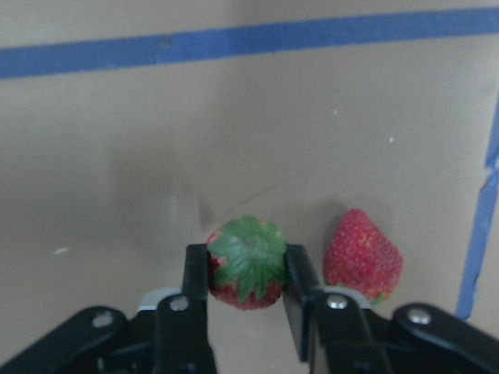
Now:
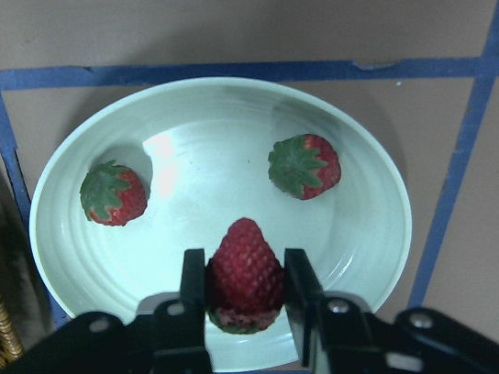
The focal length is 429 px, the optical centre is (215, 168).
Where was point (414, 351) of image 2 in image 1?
on the gripper
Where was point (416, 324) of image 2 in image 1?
on the gripper
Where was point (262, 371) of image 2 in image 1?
out of view
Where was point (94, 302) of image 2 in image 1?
out of view
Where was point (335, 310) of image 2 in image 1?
on the gripper
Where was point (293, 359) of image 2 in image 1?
out of view
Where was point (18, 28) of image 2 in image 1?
out of view
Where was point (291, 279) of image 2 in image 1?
on the gripper
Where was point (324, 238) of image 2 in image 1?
out of view
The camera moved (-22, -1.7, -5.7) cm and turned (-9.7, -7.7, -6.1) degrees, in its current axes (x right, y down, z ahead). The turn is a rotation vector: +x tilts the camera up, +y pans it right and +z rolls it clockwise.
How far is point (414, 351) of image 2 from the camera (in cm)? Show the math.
Same point in image 1: it moves with the camera, so can't triangulate
Depth ≈ 9.8 cm
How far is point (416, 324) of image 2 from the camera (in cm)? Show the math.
Same point in image 1: it moves with the camera, so can't triangulate
Depth ≈ 10.1 cm
